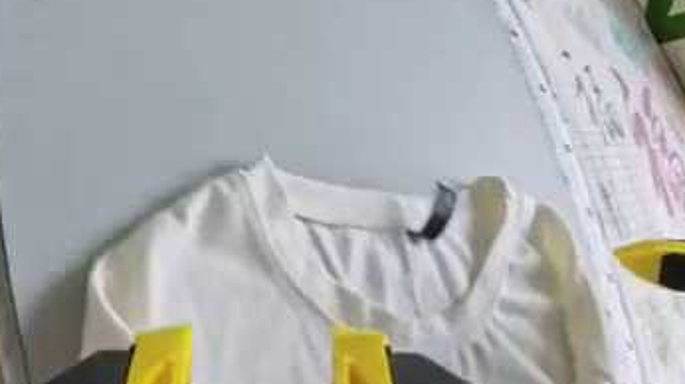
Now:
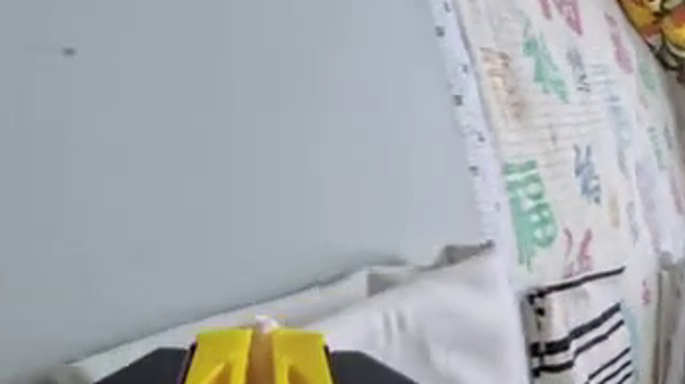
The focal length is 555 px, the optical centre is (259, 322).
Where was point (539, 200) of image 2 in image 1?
out of view
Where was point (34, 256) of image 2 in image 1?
out of view
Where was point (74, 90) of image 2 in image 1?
out of view
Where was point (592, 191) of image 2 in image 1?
out of view
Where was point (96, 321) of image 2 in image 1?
out of view
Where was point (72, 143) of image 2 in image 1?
out of view
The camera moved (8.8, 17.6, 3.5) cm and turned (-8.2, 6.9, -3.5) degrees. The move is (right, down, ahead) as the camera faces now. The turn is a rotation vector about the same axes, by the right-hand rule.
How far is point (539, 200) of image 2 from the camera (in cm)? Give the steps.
In image 1: out of view, so can't triangulate
Depth by eye ≈ 45.8 cm
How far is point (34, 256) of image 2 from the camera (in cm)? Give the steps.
In image 1: out of view, so can't triangulate
Depth by eye ≈ 19.8 cm
